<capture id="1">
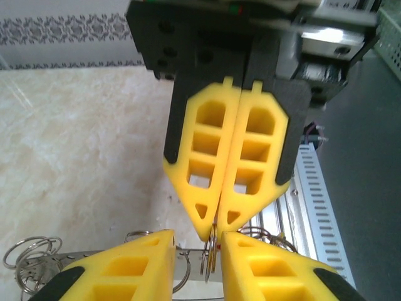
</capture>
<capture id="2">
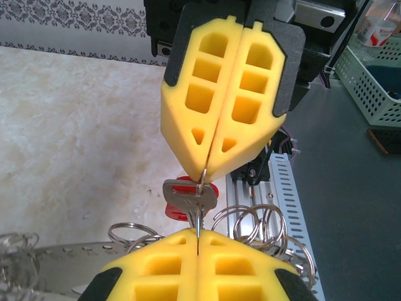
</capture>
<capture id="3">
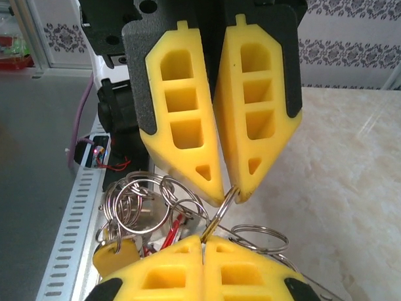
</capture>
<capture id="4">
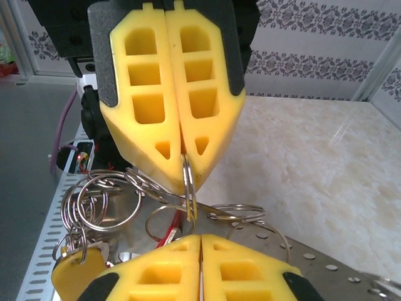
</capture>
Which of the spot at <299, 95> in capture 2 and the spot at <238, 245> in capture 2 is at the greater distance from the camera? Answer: the spot at <299, 95> in capture 2
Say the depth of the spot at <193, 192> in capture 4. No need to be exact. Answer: 83 millimeters
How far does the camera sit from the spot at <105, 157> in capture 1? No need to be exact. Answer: 476 millimeters
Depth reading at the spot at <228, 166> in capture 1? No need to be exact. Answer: 97 millimeters
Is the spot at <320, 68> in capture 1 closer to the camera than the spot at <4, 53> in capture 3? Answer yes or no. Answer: yes
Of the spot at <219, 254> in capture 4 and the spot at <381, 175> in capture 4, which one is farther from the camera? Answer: the spot at <381, 175> in capture 4
